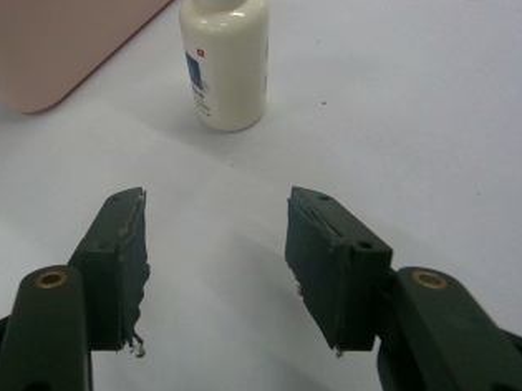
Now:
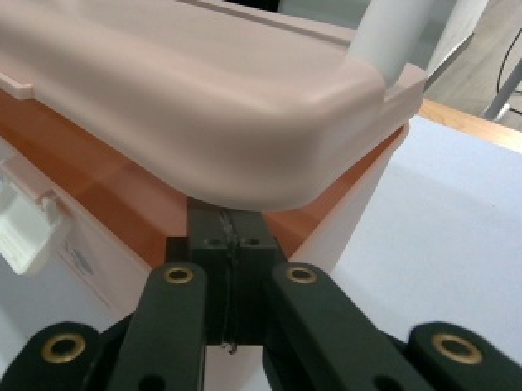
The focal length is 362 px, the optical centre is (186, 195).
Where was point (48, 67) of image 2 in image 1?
out of view
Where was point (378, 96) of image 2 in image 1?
out of view
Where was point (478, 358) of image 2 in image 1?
on the gripper
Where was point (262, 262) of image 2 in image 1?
on the gripper
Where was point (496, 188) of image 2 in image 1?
out of view
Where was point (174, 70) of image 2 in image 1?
out of view
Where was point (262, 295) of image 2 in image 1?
on the gripper
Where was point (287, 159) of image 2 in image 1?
out of view
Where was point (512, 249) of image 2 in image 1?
out of view
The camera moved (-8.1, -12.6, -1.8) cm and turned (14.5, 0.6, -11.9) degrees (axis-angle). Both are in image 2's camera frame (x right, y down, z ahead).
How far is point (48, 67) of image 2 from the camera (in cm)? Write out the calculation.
In image 1: out of view, so can't triangulate
Estimated depth ≈ 11.6 cm
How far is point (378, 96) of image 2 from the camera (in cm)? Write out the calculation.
In image 1: out of view, so can't triangulate
Estimated depth ≈ 9.3 cm
